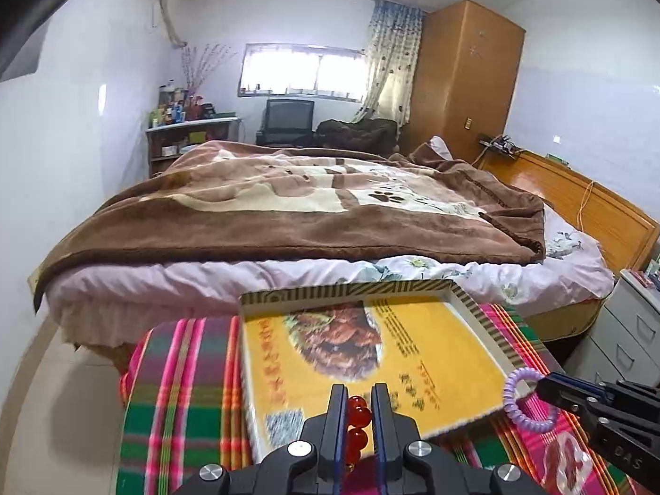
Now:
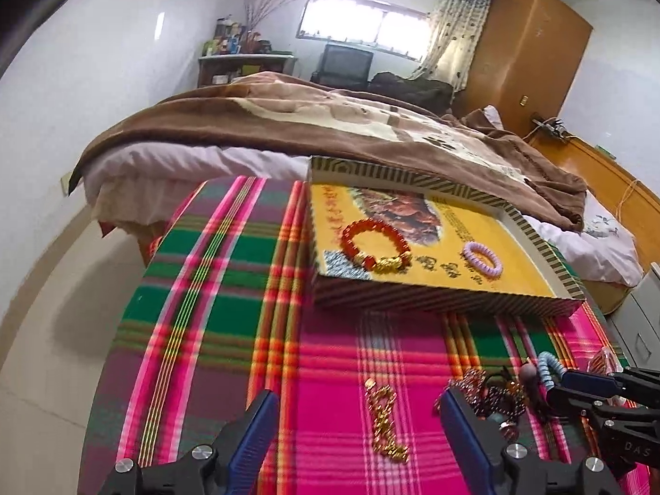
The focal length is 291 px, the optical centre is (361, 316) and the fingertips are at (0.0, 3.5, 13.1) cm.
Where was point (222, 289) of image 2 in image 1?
[186, 471]
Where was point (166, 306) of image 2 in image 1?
[146, 491]
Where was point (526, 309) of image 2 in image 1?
[471, 424]
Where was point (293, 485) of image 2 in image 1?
out of view
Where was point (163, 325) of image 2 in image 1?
out of view
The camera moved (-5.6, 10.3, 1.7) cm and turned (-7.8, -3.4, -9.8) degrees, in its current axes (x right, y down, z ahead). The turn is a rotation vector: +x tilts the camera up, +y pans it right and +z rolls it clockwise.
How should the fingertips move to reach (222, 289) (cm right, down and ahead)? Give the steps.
Match in image 1: (186, 471)
Lens distortion: too large to triangulate
Depth: about 20.2 cm
Right of the camera: about -10.5 cm
Down from the camera: about -2.0 cm
From the fingertips = (right, down, depth) - fingertips = (-10.5, -2.0, 20.2) - (0.0, 3.5, 13.1) = (-10.5, -5.5, 7.1) cm
Between the fingers? no
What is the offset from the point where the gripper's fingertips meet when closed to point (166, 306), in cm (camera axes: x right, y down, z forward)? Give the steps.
Match in image 1: (146, 491)
Lens distortion: too large to triangulate
Depth: about 17.8 cm
Right of the camera: about -14.3 cm
Down from the camera: about -0.7 cm
From the fingertips = (right, down, depth) - fingertips = (-14.3, -0.7, 17.8) - (0.0, 3.5, 13.1) = (-14.3, -4.2, 4.7) cm
Between the fingers? no
